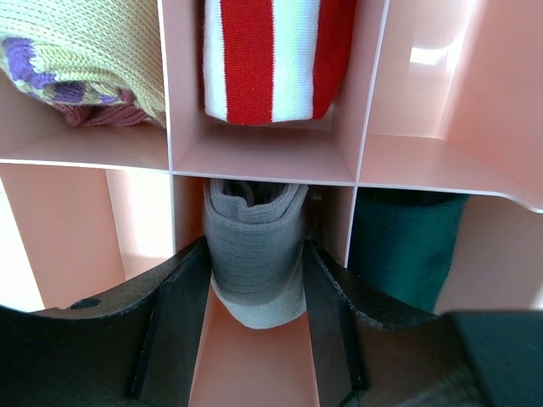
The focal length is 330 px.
Does the spot at pixel <124, 201> or the spot at pixel <88, 97> sit farther from the camera?
The spot at pixel <124, 201> is the more distant one.
Does the spot at pixel <28, 36> or the spot at pixel <283, 169> sit farther from the camera?
The spot at pixel <283, 169> is the more distant one.
Does the spot at pixel <86, 130> or the spot at pixel <221, 235> sit farther from the camera?
The spot at pixel <86, 130> is the more distant one.
How far into the scene is the spot at pixel <245, 151>, counting from the camera?
I'd say 5.1 inches.
Roughly how far is the spot at pixel <221, 235> from the spot at pixel <28, 36> in the actual scene?
I'd say 3.1 inches.
